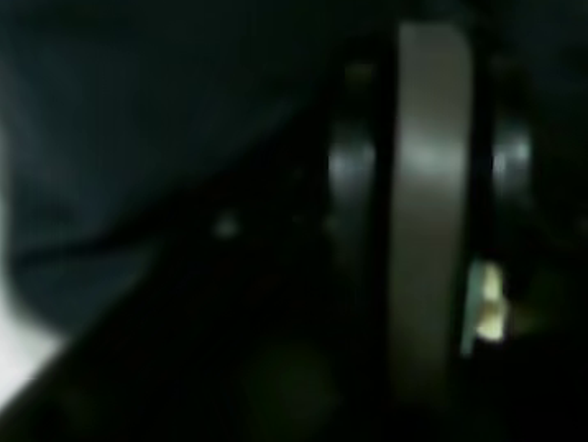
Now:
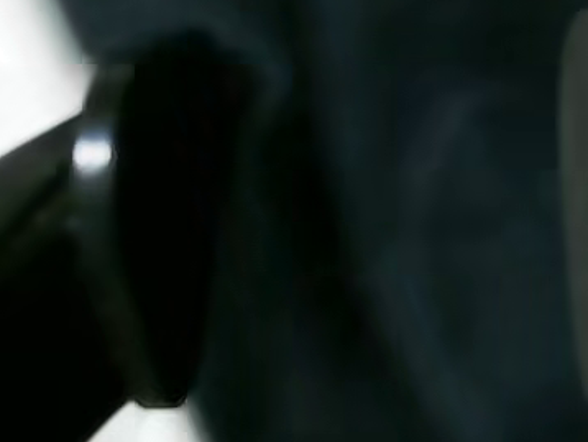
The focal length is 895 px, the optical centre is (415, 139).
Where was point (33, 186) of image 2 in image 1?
on the gripper
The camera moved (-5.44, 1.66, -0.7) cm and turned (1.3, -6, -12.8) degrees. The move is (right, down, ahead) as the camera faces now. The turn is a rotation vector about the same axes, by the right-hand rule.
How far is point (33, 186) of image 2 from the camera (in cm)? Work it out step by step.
Same point in image 1: it moves with the camera, so can't triangulate
Depth by eye ≈ 8.4 cm
